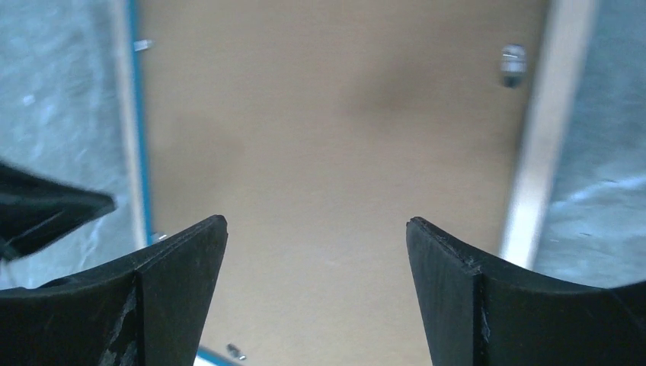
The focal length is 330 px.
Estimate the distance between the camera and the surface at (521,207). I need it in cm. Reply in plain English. Relative to the camera, the surface at (521,207) sits at a depth of 19.5 centimeters.
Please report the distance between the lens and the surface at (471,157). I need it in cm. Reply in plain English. The camera is separated from the surface at (471,157) by 20.1 centimeters.
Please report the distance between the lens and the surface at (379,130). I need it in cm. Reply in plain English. The surface at (379,130) has a depth from the camera of 22.2 centimeters.
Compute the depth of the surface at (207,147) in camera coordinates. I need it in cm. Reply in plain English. The surface at (207,147) lies at roughly 29.0 centimeters from the camera.
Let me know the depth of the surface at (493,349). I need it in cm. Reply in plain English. The surface at (493,349) lies at roughly 7.2 centimeters from the camera.
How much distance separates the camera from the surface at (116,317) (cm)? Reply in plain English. The z-distance from the camera to the surface at (116,317) is 7.2 centimeters.
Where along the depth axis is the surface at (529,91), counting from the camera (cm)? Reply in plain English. The photo places the surface at (529,91) at a depth of 18.1 centimeters.
